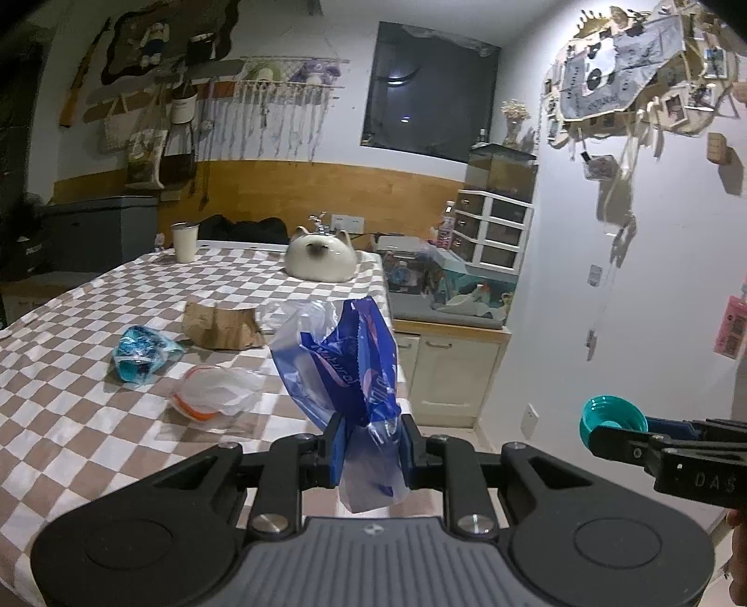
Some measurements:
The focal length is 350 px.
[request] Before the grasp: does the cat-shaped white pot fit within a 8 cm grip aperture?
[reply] no
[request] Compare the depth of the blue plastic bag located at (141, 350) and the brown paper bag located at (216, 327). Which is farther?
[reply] brown paper bag
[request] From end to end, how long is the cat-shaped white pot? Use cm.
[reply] 17
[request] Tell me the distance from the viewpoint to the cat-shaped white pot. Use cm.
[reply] 77
